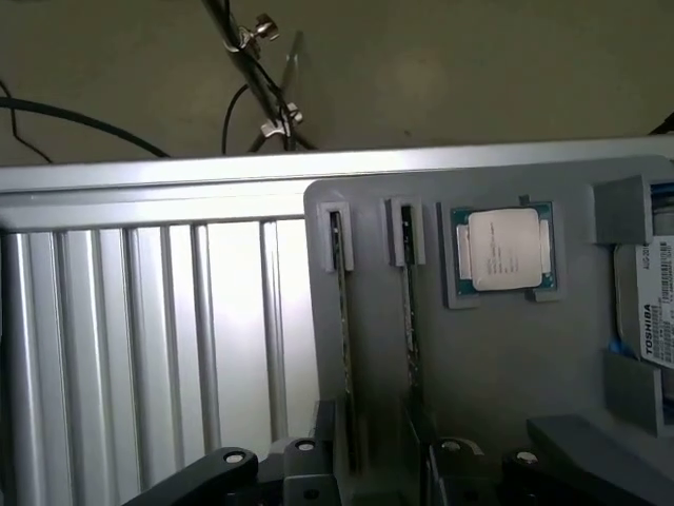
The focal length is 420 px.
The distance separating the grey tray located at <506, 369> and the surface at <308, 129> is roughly 961mm.
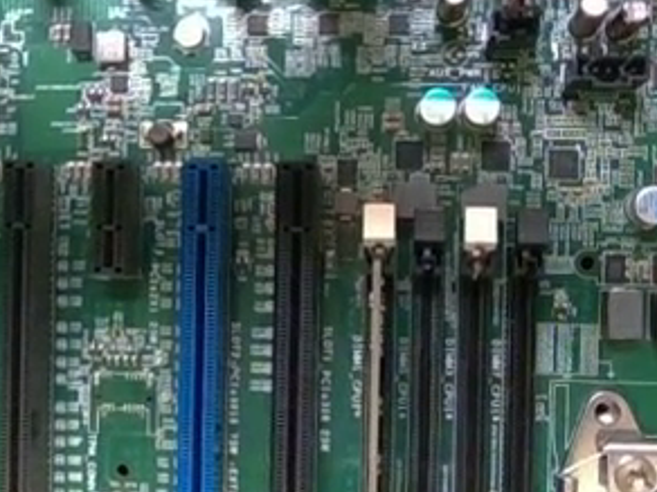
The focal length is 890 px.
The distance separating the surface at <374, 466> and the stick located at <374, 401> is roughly 14mm.
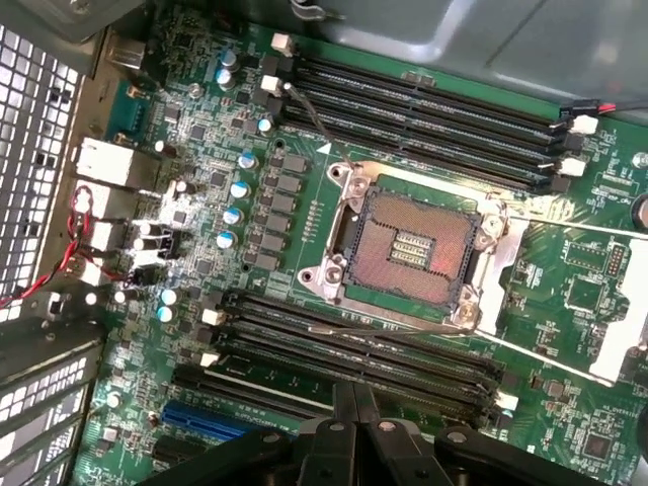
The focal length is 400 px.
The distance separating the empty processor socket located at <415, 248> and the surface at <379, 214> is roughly 26mm.
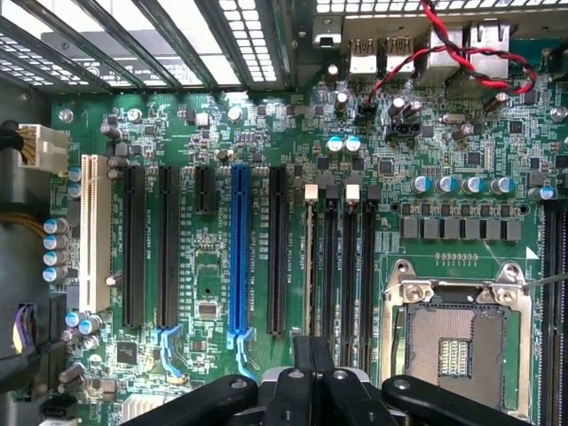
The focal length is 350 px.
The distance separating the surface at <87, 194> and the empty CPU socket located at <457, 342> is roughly 215mm.
